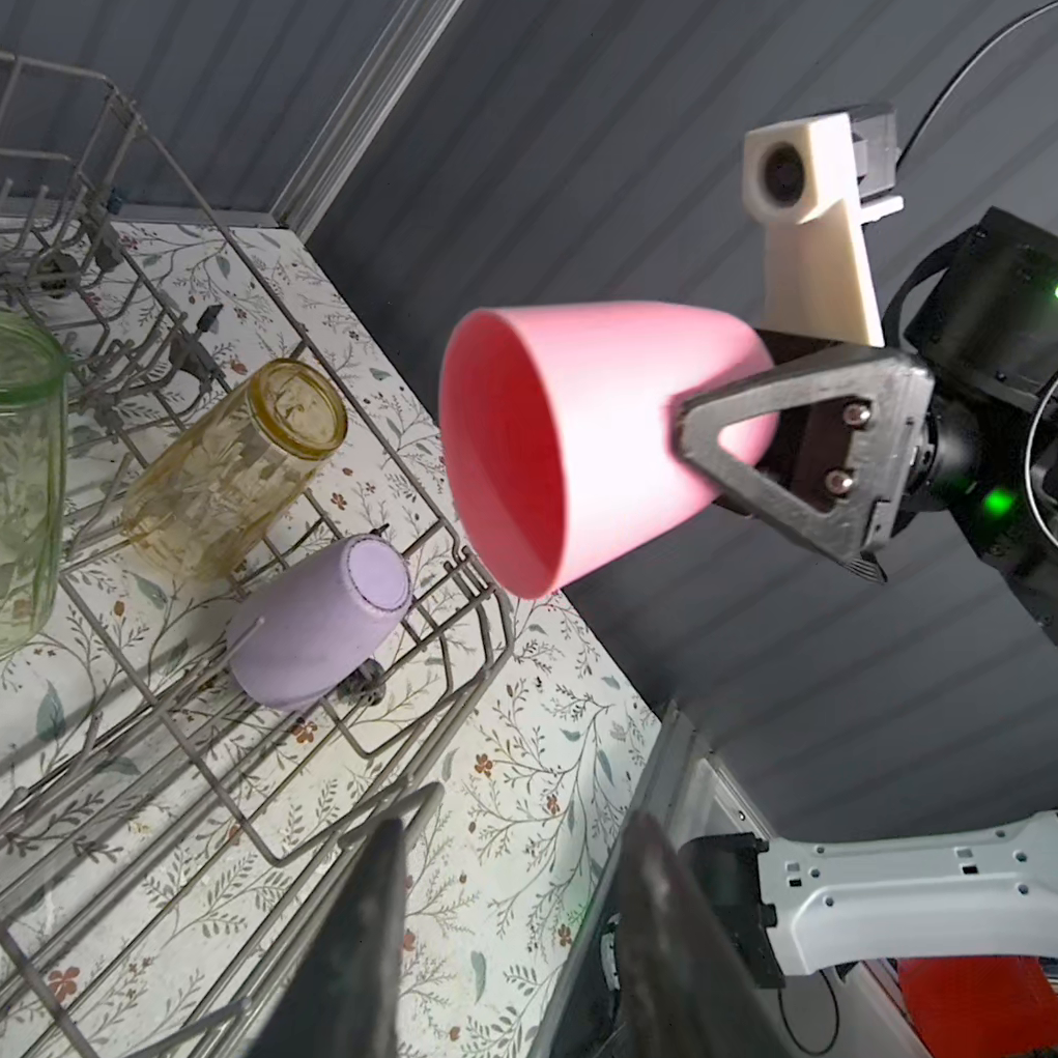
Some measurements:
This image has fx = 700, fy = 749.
Prompt: How long is the lilac cup at pixel (x=315, y=620) in reality?
Response: 11.9 cm

Prompt: Set the gripper width for the lilac cup at pixel (x=315, y=620): how wide is it?
Response: 6.7 cm

